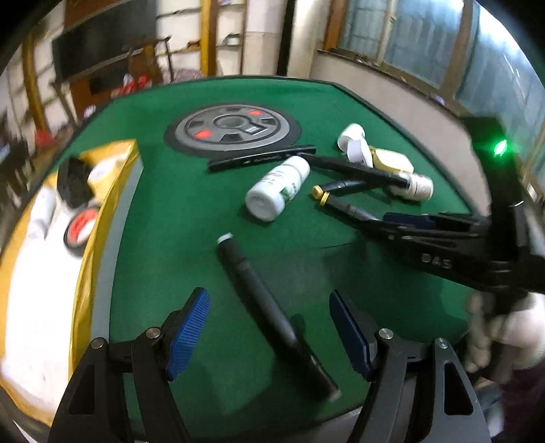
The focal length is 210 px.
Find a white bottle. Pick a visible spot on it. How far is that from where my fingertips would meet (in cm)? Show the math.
Where the fingertips would meet: pixel (268, 289), depth ≈ 13.1 cm
White bottle: pixel (265, 200), depth ≈ 17.2 cm
Ahead = object depth - fingertip depth = 17.2 - 13.1 = 4.1 cm
Right of the fingertips ≈ -0.3 cm
Down from the fingertips ≈ -6.3 cm
Straight-line distance = √(ahead² + right² + down²) = √(4.1² + (-0.3)² + (-6.3)²) = 7.5 cm
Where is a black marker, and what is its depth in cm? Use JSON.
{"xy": [288, 343], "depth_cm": 12.4}
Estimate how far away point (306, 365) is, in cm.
11.7
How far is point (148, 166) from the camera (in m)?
0.234
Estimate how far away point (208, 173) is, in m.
0.229
